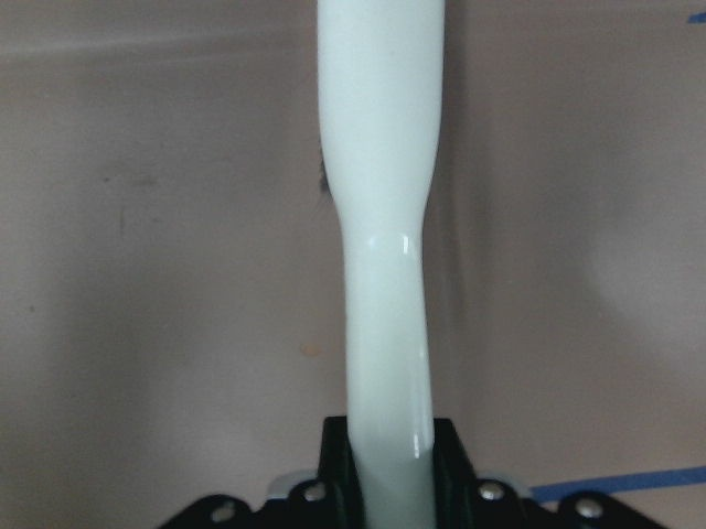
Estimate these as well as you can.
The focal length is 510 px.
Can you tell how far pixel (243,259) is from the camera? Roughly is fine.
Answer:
approximately 10 inches
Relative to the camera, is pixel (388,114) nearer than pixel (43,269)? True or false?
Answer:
true
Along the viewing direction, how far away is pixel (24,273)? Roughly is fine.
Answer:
approximately 10 inches
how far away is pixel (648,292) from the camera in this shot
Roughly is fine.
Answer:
approximately 11 inches
